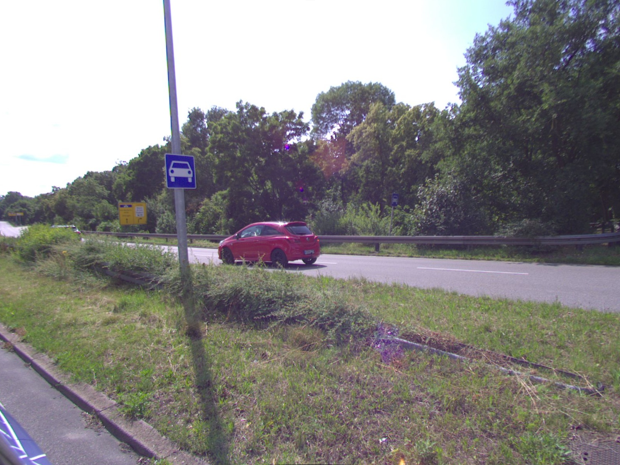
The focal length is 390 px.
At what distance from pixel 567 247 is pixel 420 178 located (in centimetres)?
2367

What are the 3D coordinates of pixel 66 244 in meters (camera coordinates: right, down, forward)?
(-6.89, 0.34, 11.00)

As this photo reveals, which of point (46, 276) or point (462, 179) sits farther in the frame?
point (462, 179)

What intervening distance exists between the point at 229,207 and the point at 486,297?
2433 cm

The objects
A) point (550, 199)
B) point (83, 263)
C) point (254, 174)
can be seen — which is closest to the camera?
point (83, 263)

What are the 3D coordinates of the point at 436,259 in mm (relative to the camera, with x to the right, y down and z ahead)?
(4922, 1003, 14947)

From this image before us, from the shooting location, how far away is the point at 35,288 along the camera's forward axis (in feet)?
30.1

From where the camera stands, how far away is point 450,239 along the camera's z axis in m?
15.2

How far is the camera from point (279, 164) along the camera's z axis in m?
23.4

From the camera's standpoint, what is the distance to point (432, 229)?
1663cm

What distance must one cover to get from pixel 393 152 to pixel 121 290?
117 feet

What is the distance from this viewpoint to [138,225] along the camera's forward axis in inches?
1601

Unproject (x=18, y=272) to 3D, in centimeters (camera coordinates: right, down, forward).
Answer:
(-892, 117, 1188)

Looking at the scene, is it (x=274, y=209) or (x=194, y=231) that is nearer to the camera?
(x=274, y=209)

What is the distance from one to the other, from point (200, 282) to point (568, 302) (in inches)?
218

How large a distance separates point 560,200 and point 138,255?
1446 cm

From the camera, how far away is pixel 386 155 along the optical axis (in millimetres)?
38874

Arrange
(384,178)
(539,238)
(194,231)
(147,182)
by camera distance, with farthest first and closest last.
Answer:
(147,182), (384,178), (194,231), (539,238)

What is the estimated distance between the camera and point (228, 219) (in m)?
28.8

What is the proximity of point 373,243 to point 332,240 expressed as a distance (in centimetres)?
589

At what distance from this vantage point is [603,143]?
14.0m

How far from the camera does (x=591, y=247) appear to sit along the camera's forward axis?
13853 millimetres

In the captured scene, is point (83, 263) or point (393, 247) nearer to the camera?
point (83, 263)
